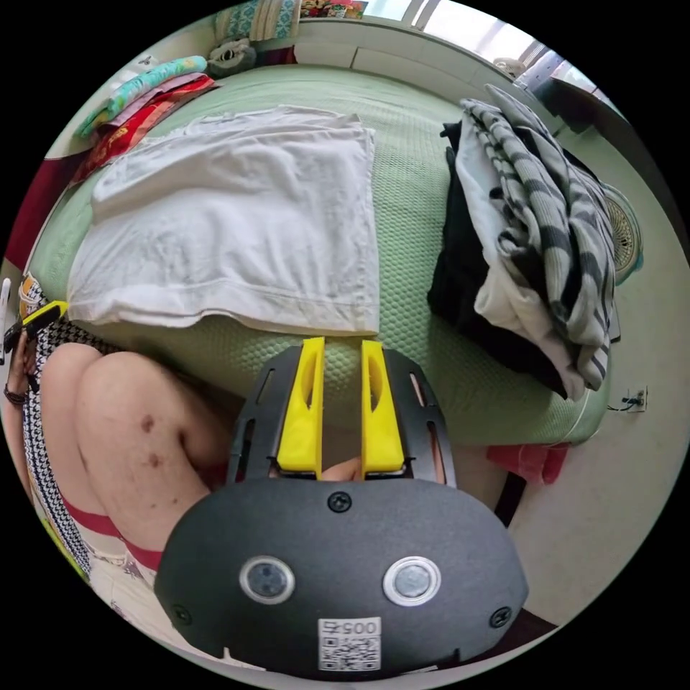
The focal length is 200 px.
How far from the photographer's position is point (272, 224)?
178 mm

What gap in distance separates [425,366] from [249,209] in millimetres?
251

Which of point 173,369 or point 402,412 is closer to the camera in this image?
point 402,412

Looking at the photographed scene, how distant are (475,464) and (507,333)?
94.0 centimetres

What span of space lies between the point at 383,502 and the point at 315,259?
0.623ft

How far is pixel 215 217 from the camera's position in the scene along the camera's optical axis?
0.17m

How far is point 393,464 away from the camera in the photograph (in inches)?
2.38

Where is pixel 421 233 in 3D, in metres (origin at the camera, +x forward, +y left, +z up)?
(0.206, -0.088, 0.137)

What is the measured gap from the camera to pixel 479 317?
4.08 inches

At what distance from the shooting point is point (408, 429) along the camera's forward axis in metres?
0.07

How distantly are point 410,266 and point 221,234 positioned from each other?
8.04 inches

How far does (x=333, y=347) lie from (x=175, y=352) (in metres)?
0.19

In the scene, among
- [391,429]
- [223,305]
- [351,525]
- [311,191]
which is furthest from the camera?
[311,191]

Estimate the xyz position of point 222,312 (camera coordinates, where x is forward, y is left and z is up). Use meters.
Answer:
(0.161, 0.112, 0.034)

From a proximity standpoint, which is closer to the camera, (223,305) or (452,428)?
(223,305)

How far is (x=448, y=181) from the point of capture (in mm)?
231

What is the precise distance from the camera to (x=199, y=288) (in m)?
0.16

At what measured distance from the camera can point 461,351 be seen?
0.618 feet

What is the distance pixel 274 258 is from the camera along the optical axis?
0.17 m

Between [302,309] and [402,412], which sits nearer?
[402,412]

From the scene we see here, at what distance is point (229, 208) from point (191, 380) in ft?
0.74

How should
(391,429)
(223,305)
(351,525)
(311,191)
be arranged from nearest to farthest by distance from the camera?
1. (351,525)
2. (391,429)
3. (223,305)
4. (311,191)

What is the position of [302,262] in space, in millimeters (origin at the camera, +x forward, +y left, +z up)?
(177, 41, 82)
